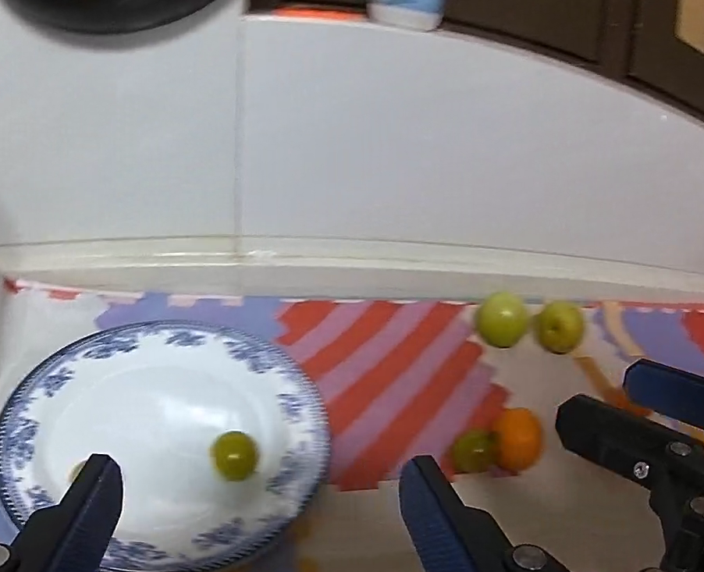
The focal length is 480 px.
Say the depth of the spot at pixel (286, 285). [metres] Approximately 0.412 metres
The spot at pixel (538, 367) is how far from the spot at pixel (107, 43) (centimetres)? Approximately 43.8 centimetres
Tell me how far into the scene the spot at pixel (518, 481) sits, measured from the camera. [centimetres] Approximately 29.2 centimetres
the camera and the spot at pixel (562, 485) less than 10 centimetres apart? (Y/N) N
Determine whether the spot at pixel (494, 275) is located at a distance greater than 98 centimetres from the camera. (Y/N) N
